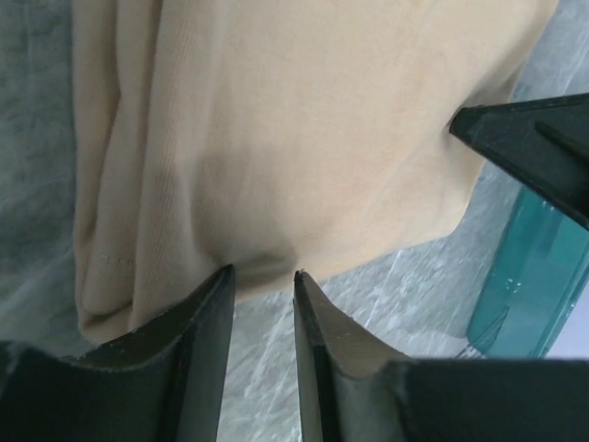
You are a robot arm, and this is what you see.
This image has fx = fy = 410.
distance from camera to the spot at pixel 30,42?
9.0 centimeters
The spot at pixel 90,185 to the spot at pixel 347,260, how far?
11.6 centimeters
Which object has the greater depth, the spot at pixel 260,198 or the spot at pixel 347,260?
the spot at pixel 347,260
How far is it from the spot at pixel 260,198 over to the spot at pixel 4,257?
7.3 centimeters
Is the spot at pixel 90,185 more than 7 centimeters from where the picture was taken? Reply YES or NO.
YES
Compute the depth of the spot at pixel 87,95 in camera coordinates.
10.0 centimeters
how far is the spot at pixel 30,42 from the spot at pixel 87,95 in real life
1.6 centimeters
